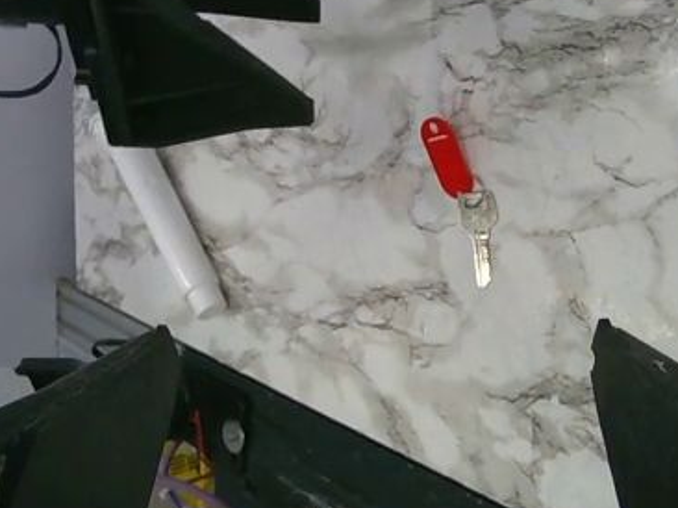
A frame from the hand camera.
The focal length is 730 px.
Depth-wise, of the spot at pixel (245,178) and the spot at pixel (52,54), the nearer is the spot at pixel (245,178).
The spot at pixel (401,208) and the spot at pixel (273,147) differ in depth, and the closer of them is the spot at pixel (401,208).
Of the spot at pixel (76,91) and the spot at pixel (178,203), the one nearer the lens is the spot at pixel (178,203).
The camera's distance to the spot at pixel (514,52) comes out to 14.7 inches.
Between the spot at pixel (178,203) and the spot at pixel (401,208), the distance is 10.0 inches.
